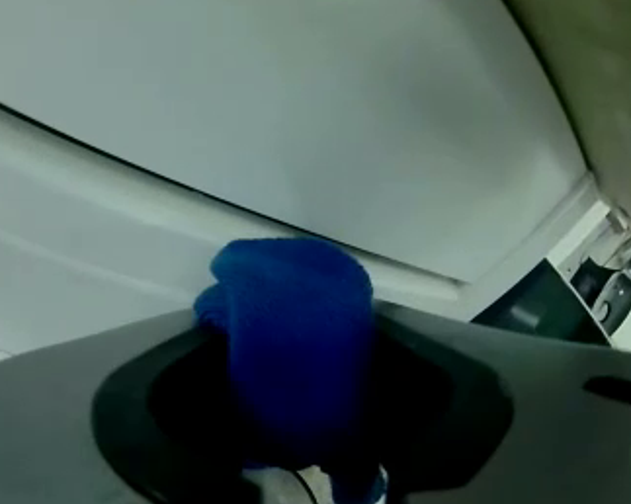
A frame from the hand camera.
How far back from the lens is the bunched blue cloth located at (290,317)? 3.4 inches or so.
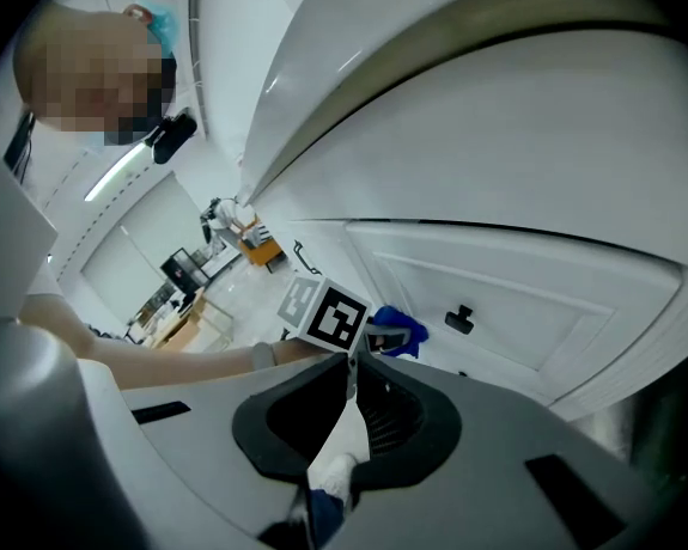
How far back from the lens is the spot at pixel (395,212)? 5.7 inches or so.
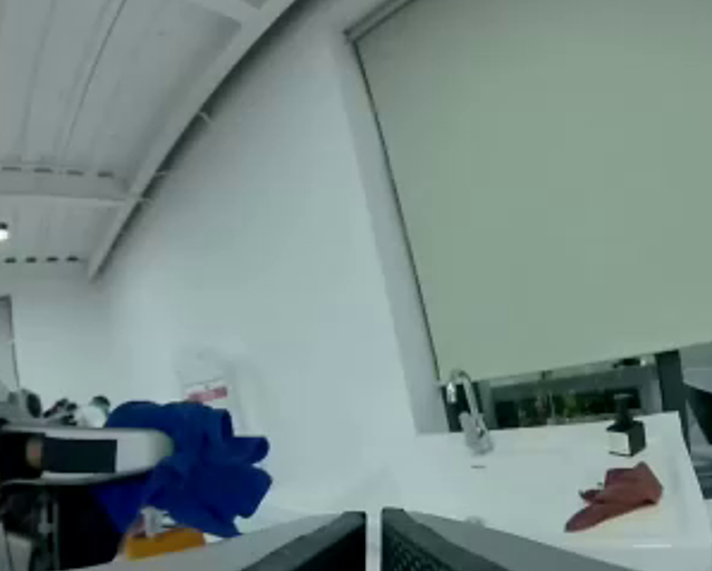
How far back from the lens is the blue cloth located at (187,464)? 6.8 inches or so.
